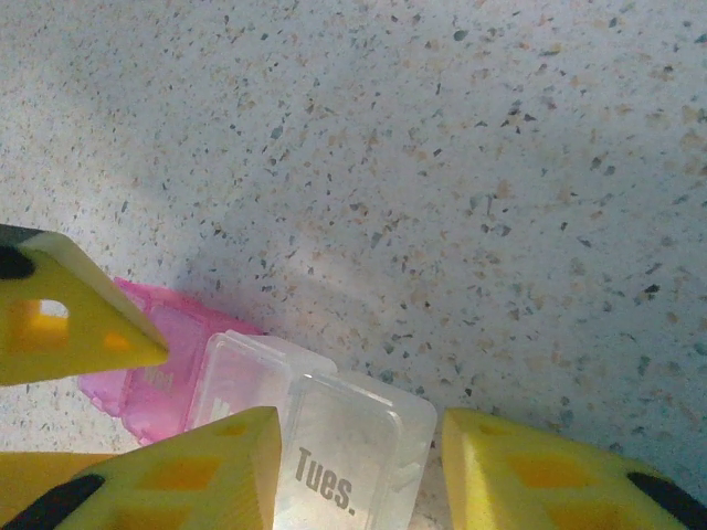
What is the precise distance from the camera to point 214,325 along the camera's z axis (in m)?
0.113

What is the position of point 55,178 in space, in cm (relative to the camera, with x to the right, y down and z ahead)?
(-15.5, -4.7, 22.2)

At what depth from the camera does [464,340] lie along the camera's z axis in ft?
0.328

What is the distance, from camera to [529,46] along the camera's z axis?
0.101 m

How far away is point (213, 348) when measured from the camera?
10.6 centimetres

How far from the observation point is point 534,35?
101 millimetres

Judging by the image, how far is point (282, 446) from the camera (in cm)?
9.4

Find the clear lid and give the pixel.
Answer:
(337, 457)

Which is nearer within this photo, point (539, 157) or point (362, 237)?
point (539, 157)

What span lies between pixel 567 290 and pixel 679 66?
4.9 centimetres

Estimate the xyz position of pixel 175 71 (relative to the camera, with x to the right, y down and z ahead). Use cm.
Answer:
(-7.5, -8.2, 17.8)

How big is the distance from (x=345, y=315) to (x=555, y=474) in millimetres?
63

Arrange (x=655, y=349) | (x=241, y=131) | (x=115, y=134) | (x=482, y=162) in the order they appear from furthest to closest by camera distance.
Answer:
(x=115, y=134), (x=241, y=131), (x=482, y=162), (x=655, y=349)

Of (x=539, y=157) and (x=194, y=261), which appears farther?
(x=194, y=261)

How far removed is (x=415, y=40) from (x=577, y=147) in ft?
0.179

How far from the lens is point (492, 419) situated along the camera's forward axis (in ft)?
0.272

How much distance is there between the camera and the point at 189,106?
16.9cm

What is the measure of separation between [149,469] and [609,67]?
0.117 m
